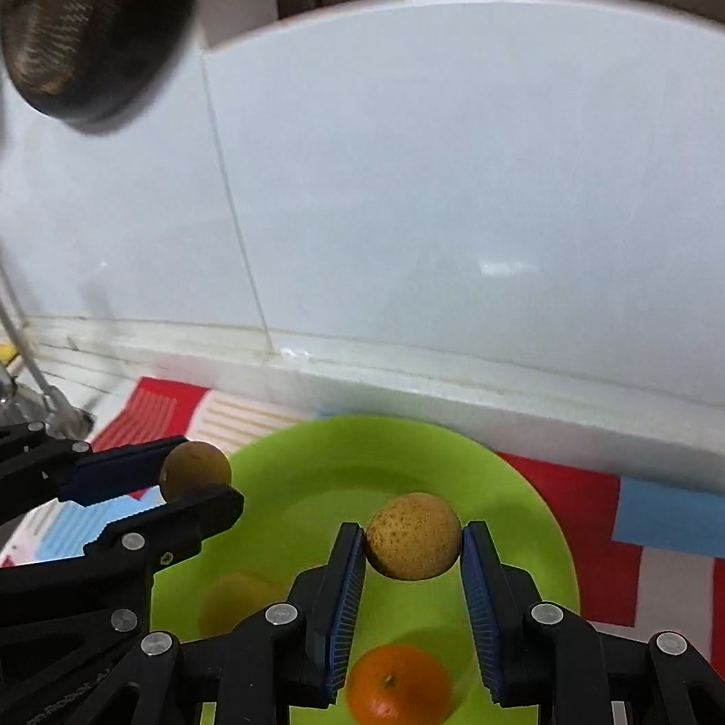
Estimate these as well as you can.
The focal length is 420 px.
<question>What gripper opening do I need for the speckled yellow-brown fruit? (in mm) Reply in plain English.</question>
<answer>The physical width of the speckled yellow-brown fruit comes out to 27 mm.</answer>
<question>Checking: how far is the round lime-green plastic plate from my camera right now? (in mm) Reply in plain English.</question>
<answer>Relative to the camera, the round lime-green plastic plate sits at a depth of 212 mm.</answer>
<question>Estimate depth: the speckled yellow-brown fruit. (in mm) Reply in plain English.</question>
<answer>The speckled yellow-brown fruit has a depth from the camera of 106 mm.</answer>
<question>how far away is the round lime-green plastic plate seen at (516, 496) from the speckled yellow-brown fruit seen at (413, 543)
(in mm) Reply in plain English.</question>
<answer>In the real scene, the speckled yellow-brown fruit and the round lime-green plastic plate are separated by 119 mm, point to point.</answer>
